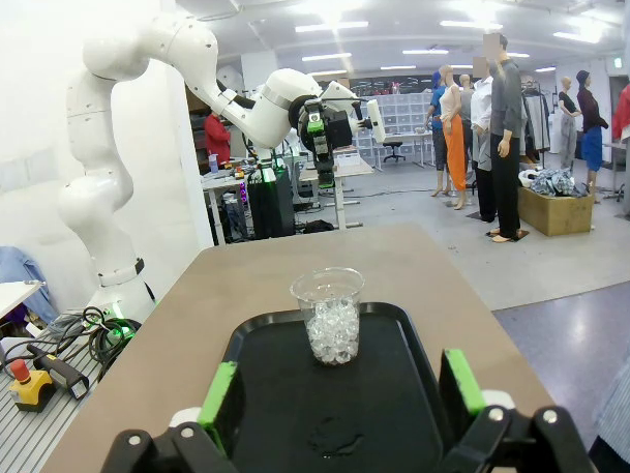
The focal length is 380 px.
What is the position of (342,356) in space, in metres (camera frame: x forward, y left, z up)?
(0.434, -0.034, -0.143)

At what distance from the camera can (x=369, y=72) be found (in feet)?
17.888

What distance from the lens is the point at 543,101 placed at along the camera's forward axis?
11.823 ft

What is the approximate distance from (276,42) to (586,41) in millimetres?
5050

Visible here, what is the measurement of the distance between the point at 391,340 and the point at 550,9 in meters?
5.526

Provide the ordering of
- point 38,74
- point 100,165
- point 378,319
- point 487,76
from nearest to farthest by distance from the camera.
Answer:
point 378,319, point 100,165, point 38,74, point 487,76

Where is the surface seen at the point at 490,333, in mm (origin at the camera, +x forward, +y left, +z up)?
(441, -228, -124)

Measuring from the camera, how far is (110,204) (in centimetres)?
75.1

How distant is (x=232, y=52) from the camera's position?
5333mm

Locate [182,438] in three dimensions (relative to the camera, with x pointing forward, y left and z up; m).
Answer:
(0.087, 0.035, -0.054)

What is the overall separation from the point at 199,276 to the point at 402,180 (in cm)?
508.7

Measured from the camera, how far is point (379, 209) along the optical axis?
447.8 cm

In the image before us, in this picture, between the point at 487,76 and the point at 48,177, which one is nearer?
the point at 48,177

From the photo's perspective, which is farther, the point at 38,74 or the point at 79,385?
the point at 38,74

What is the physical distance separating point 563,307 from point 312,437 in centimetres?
217.9

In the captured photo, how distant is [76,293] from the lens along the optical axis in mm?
2067

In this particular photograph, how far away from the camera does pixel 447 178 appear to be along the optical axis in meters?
4.565

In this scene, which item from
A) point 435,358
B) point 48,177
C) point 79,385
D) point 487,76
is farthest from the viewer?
point 487,76

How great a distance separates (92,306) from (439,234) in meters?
3.155

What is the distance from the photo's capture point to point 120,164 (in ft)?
2.628

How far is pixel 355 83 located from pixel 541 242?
380.7cm

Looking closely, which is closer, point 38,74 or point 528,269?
point 38,74

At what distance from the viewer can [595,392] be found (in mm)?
1233
